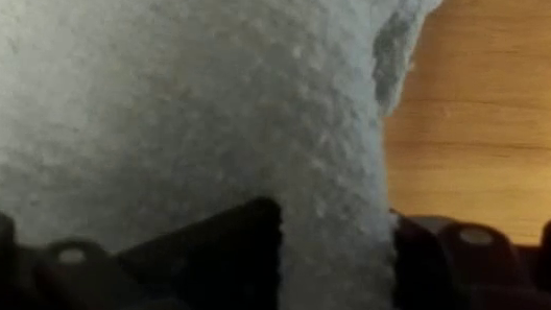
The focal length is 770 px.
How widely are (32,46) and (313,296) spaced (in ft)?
0.235

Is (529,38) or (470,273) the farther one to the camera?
(529,38)

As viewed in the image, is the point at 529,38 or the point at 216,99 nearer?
the point at 216,99

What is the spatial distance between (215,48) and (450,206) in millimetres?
245

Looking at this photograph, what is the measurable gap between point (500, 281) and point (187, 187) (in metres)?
0.057

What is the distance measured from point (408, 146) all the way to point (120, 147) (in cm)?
22.6

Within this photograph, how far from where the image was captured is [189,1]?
5.71 inches

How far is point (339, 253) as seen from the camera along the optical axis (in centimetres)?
13.9

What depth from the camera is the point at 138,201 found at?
0.147 metres

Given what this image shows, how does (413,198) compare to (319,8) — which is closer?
(319,8)

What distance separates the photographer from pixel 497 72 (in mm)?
353

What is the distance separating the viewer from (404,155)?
1.169 feet

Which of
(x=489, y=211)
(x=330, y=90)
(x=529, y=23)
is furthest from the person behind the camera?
(x=489, y=211)

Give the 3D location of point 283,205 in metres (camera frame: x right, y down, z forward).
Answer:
(0.001, 0.009, 0.142)

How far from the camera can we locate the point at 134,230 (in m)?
0.147

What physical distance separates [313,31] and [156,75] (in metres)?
0.031

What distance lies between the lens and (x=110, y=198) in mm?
147

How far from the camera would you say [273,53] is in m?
0.144

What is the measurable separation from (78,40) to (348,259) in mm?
65

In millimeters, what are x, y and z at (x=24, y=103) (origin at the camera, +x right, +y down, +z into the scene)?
(-50, -10, 146)

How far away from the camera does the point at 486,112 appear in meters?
0.358

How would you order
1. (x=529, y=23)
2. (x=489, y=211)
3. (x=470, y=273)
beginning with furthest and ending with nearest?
(x=489, y=211) > (x=529, y=23) > (x=470, y=273)

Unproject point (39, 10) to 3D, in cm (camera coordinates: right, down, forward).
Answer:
(-4.7, -2.9, 14.7)
